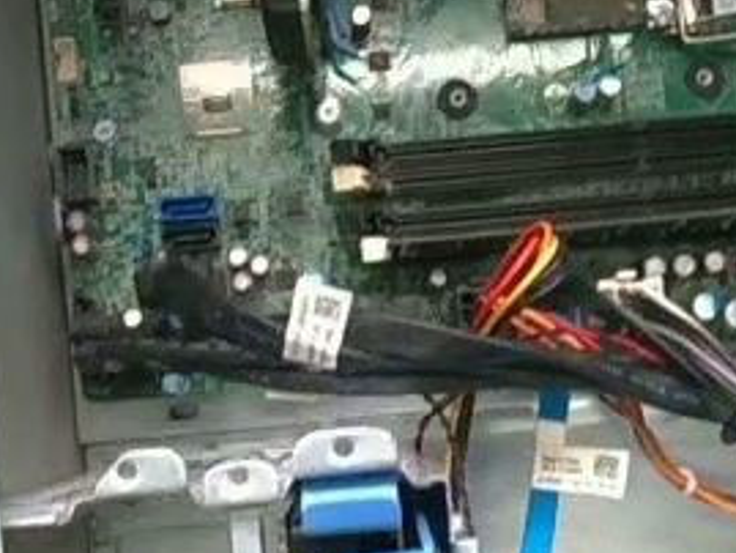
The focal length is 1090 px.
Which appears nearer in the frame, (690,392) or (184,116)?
(690,392)

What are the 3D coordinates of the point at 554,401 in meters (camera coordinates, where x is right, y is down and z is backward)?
(0.048, 0.032, -0.277)

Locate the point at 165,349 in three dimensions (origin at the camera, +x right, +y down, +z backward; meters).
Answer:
(-0.051, 0.018, -0.272)

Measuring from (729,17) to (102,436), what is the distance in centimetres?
22.6

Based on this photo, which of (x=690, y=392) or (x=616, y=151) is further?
(x=616, y=151)

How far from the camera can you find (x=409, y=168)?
320mm

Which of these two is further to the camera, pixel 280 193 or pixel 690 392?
pixel 280 193

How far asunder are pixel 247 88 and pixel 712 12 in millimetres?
140

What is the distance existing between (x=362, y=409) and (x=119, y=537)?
85 mm

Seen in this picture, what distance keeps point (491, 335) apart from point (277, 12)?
0.306ft

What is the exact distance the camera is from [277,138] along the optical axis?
12.95 inches

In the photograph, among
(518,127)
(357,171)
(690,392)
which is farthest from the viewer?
(518,127)

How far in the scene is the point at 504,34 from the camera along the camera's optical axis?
1.097 feet

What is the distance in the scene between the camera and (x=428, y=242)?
299 millimetres

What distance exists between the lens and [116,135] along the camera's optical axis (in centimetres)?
32.7

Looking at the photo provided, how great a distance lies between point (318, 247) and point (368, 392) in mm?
74

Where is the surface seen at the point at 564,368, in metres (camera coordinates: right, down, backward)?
(0.047, 0.022, -0.260)

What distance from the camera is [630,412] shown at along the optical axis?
0.953ft

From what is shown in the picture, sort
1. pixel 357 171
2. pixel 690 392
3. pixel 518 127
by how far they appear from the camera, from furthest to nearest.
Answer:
pixel 518 127
pixel 357 171
pixel 690 392

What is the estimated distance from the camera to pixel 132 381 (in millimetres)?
319

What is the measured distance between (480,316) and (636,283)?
60 mm

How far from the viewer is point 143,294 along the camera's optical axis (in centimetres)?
29.2

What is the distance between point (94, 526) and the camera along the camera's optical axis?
1.079 ft
